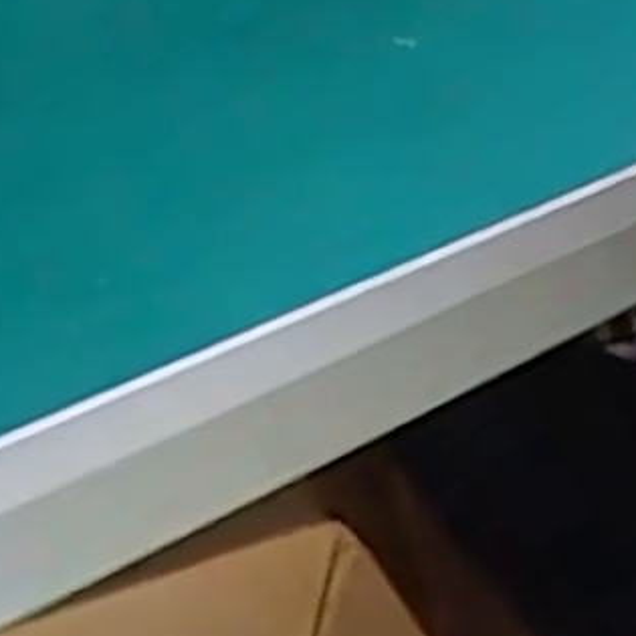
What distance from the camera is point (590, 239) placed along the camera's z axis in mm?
331

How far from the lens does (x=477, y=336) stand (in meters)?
0.324

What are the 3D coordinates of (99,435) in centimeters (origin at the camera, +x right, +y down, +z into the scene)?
(-4.2, 2.2, 25.1)

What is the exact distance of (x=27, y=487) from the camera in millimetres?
249

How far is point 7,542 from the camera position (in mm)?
258

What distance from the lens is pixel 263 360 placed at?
273 millimetres

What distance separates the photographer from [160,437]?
266mm

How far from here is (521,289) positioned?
1.062 ft

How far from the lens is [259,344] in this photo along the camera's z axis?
26.7cm

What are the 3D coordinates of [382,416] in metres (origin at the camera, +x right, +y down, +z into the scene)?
(0.016, 0.024, 0.323)

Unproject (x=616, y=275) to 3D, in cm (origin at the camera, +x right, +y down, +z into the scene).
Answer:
(8.0, -1.2, 35.4)

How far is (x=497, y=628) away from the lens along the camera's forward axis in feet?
3.085
